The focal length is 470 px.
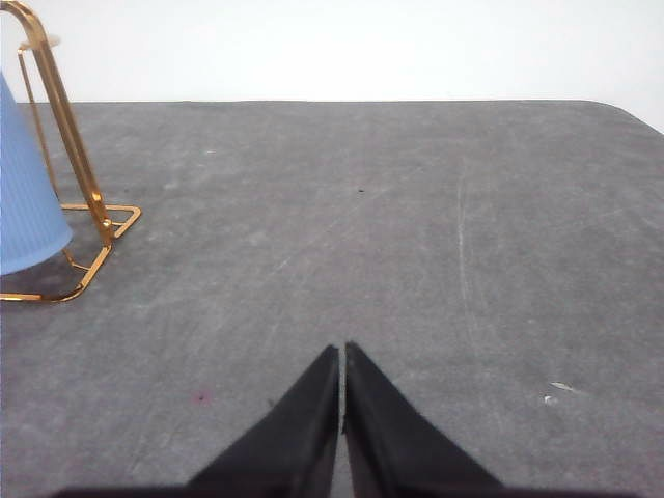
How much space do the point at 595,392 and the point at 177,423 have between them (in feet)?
0.71

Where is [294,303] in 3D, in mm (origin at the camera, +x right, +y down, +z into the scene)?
(-31, 37, 310)

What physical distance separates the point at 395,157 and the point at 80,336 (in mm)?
348

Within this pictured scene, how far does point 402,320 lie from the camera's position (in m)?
0.30

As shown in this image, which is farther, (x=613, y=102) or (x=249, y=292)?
(x=613, y=102)

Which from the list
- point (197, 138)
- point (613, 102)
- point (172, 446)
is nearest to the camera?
point (172, 446)

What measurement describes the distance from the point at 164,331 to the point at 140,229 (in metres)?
0.13

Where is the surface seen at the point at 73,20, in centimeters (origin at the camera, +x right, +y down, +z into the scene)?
(-35.6, -30.2, 62.4)

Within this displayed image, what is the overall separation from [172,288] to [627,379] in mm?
284

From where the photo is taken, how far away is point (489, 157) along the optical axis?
1.675ft

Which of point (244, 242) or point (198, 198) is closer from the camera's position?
point (244, 242)

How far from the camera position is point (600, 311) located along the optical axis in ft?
1.00

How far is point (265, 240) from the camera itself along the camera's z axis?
0.38 metres

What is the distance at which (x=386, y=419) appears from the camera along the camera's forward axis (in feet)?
0.28

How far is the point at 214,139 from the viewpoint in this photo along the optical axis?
0.56 m

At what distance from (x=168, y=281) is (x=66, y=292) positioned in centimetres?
6.6

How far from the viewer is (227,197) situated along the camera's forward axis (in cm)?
43.4

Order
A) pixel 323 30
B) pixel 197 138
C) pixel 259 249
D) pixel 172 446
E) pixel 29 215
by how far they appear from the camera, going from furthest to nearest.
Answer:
pixel 323 30, pixel 197 138, pixel 259 249, pixel 29 215, pixel 172 446

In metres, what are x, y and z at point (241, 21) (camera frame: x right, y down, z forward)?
(-0.133, -0.301, 0.627)

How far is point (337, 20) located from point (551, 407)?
0.55 metres

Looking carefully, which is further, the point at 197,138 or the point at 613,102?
the point at 613,102

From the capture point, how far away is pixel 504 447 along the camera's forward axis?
0.23 metres

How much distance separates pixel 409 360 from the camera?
27.0 cm
